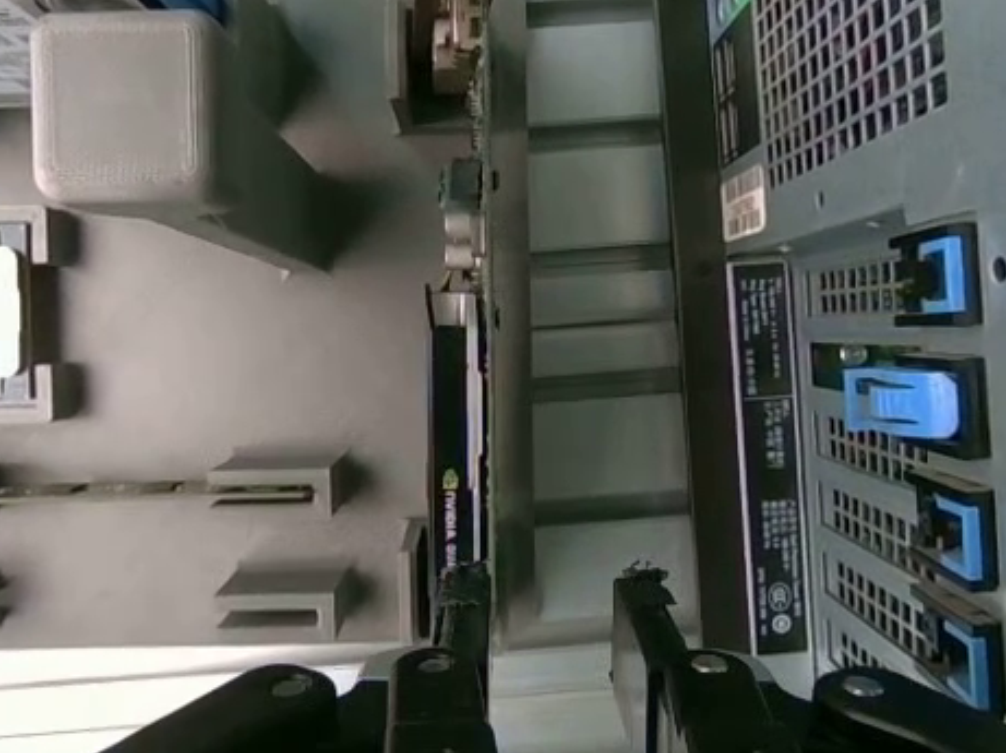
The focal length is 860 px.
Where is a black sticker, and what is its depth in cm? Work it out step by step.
Location: (767, 417)
Endpoints: (742, 459), (797, 456)
Size in pixels = √((797 - 742)² + (459 - 456)²) = 55 px
True size ≈ 1.6 cm
Distance = focal length · true size / size in pixels = 860 · 1.6 / 55 = 25.0 cm
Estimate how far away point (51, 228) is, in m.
0.257
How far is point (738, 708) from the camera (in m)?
0.096
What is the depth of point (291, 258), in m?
0.227
